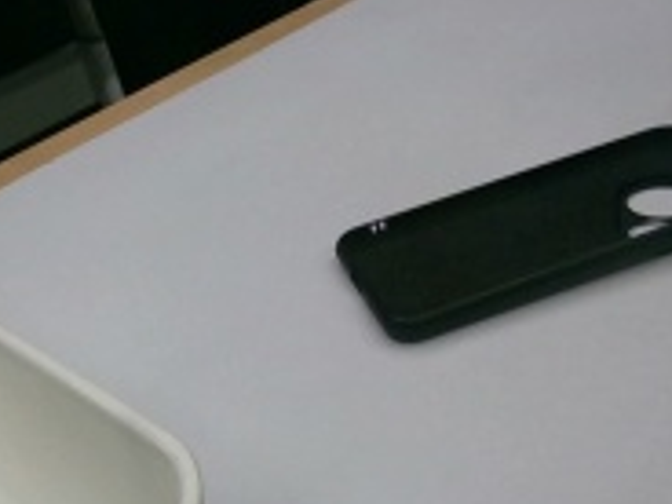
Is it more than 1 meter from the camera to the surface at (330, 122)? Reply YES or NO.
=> NO
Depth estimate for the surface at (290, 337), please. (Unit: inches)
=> ~12.1 inches
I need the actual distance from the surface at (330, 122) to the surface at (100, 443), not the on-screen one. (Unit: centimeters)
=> ~35.8 centimeters
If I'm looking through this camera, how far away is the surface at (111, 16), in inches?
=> ~94.7 inches
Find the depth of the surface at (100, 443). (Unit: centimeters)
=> ~15.2 centimeters
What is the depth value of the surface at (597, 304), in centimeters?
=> ~29.3 centimeters
